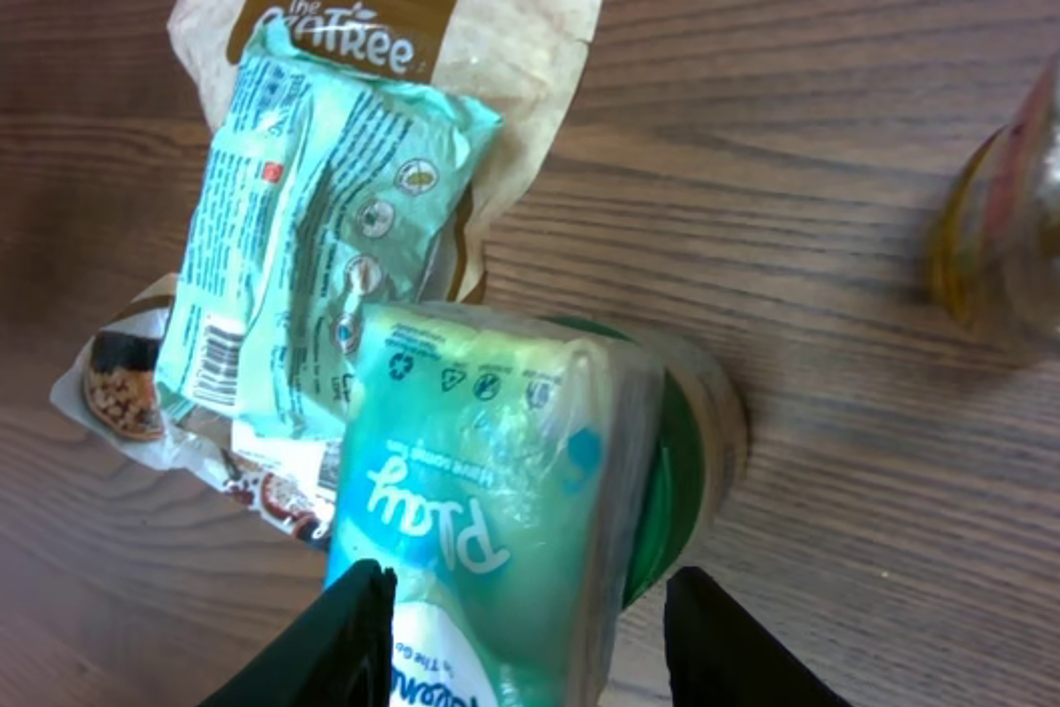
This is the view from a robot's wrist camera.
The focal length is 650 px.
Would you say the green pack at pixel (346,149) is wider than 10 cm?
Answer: No.
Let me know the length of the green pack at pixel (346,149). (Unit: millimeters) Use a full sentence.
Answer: The longest visible dimension of the green pack at pixel (346,149) is 110 mm.
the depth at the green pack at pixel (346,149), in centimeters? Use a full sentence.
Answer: The green pack at pixel (346,149) appears at a camera distance of 18.1 cm.
